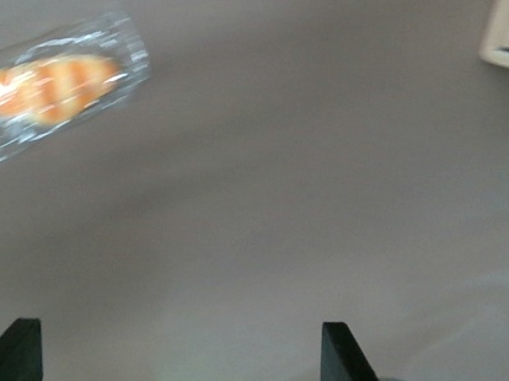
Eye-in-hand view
> Would the plastic-wrapped bread roll at (38, 89) remain out ahead of the end effector after it moves 20 centimetres forward? Format: JSON
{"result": true}
> Compute the lateral displacement of the plastic-wrapped bread roll at (38, 89) from the center of the fingertips. I need it in centimetres. Format: JSON Use signs: + is right.
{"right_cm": -15.5}
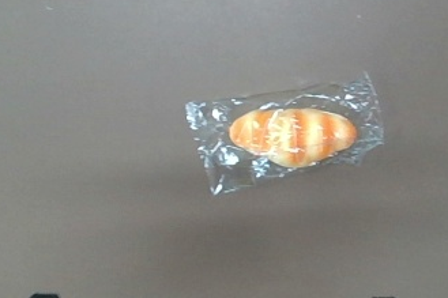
> Would the roll at (289, 132) remain out ahead of the end effector after it moves 30 centimetres forward? Format: JSON
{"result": true}
> Compute the lateral displacement of the roll at (289, 132) from the center of the fingertips. I need it in centimetres. Format: JSON Use signs: + is right.
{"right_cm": 5.6}
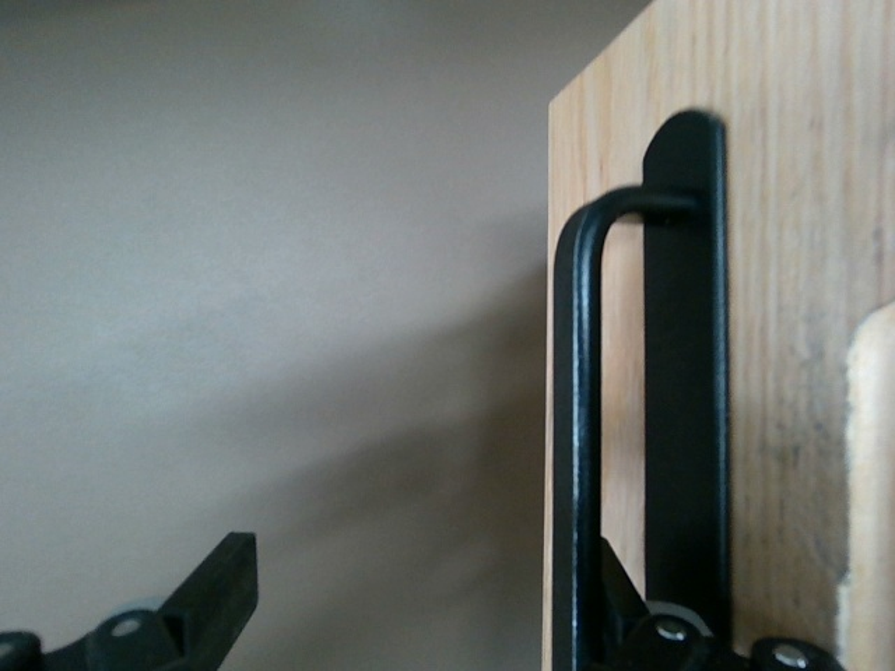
> Compute the lateral displacement of the handle bar at (574, 420) from the center of the fingertips. I need it in centimetres. Format: JSON Count right as positive.
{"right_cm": 4.1}
